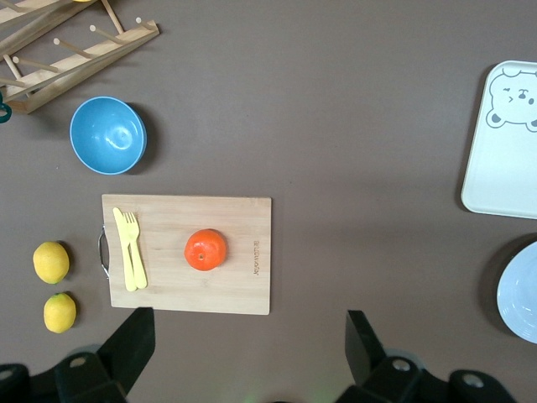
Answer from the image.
If the two vertical halves of the frame changed places, would the plate at pixel <517, 287> be found to the left of the centre line?
(A) no
(B) yes
(B) yes
If you resized a life-size image of the orange at pixel <205, 248> to match the actual dimensions of the wooden cutting board at pixel <236, 287>, would you be enlarging it?
(A) yes
(B) no
(A) yes
